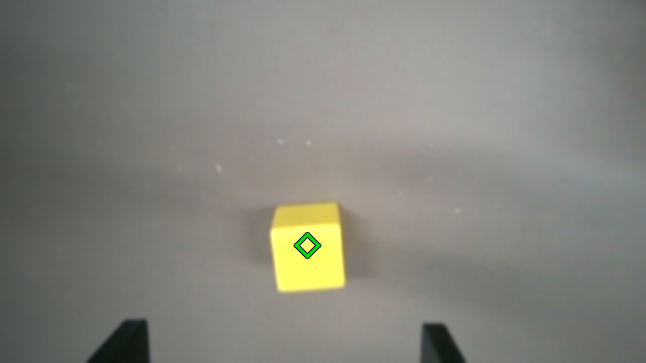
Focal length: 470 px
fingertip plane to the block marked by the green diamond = 6.6 in.
